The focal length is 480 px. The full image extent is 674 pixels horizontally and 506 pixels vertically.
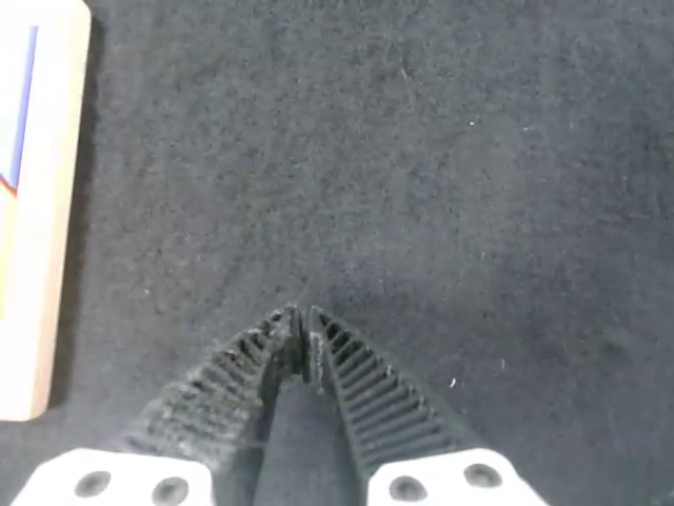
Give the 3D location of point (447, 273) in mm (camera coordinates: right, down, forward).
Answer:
(34, 8, 142)

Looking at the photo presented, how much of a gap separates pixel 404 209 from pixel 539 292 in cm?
4.7

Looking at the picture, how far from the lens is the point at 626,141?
0.474 ft

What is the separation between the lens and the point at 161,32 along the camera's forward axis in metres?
0.145

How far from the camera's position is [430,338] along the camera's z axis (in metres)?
0.141

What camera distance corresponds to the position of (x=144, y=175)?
143 millimetres

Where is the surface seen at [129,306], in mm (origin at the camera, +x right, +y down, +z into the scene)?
(-59, 18, 140)

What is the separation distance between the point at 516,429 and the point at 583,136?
8.9cm

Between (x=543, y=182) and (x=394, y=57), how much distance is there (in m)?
0.059

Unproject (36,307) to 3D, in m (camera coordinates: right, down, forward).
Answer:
(-0.081, 0.017, 0.132)

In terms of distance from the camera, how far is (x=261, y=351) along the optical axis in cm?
10.6

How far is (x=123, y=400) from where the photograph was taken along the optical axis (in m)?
0.138

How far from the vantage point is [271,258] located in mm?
142

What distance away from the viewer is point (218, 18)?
145 millimetres

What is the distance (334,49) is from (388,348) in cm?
9.1

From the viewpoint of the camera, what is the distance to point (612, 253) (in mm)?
143

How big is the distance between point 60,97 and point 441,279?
123 mm

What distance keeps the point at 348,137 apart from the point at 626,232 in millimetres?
88
